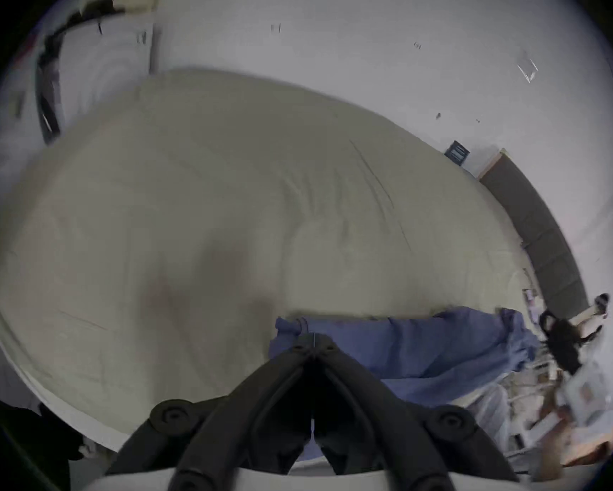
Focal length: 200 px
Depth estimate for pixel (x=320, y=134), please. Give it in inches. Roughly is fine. about 17in
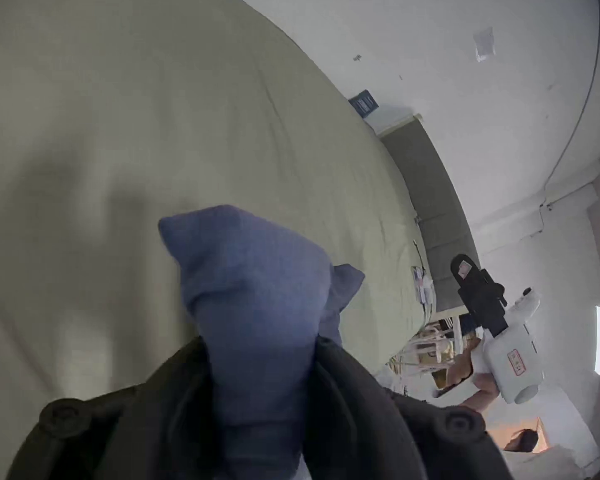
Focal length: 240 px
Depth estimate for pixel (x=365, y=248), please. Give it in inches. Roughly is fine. about 19in
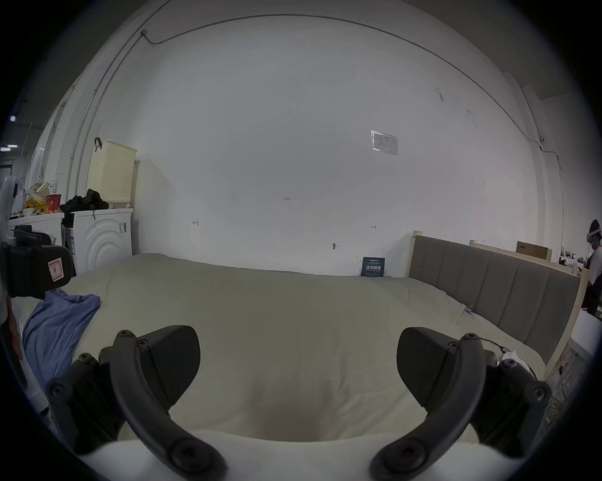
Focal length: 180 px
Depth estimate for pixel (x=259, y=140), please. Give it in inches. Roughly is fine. about 42in
